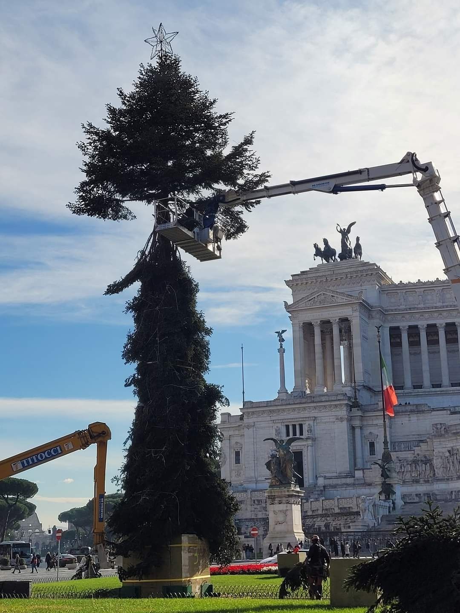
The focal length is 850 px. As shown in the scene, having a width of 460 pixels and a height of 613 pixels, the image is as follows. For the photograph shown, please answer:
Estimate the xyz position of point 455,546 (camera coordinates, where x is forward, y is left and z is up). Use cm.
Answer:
(1266, -336, -359)

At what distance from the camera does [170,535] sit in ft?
84.0

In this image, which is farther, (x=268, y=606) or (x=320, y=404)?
(x=320, y=404)

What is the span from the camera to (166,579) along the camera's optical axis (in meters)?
25.6

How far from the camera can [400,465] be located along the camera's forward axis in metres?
64.9

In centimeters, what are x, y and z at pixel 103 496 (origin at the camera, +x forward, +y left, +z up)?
(3306, 494, -740)

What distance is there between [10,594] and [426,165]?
56.3 feet

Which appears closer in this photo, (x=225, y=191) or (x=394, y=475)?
(x=225, y=191)

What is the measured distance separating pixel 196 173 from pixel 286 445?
2482cm

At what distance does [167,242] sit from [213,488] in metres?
8.48

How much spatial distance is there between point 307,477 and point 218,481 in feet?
166

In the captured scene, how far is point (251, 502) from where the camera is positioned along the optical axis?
68312mm

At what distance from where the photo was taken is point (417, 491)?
62062mm

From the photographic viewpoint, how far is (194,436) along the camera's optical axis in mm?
27172

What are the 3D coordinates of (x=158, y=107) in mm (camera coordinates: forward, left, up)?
(29500, 2497, 6927)

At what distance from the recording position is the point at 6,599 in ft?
73.9

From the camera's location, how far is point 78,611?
18.4 m

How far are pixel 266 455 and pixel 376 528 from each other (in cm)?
2485

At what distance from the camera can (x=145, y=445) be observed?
26891mm

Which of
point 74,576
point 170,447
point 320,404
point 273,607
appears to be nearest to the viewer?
point 273,607

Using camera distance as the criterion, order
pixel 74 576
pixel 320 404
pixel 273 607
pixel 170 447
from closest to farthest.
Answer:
pixel 273 607 → pixel 170 447 → pixel 74 576 → pixel 320 404

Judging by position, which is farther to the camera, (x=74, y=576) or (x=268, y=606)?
(x=74, y=576)

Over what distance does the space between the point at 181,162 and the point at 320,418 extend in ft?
170
